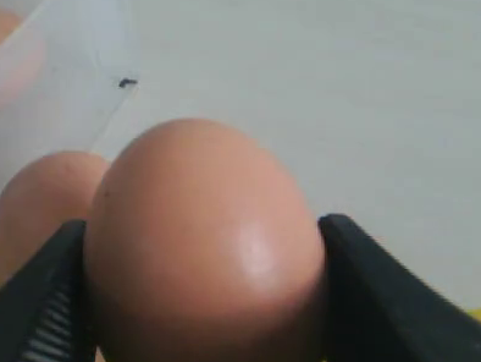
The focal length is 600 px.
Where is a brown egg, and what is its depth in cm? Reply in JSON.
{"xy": [205, 270], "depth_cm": 8.8}
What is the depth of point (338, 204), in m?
0.23
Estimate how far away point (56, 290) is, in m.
0.09
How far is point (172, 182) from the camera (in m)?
0.10
